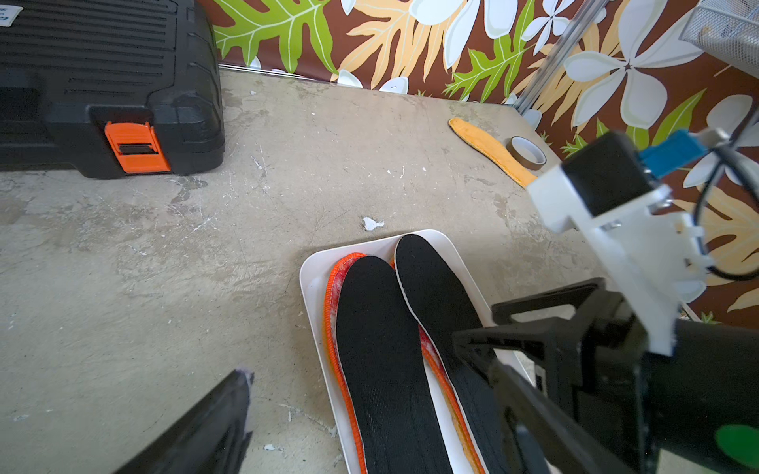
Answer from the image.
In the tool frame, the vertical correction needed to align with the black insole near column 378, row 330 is 3.9 inches down.
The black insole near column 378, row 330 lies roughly 6.1 inches from the fingertips.
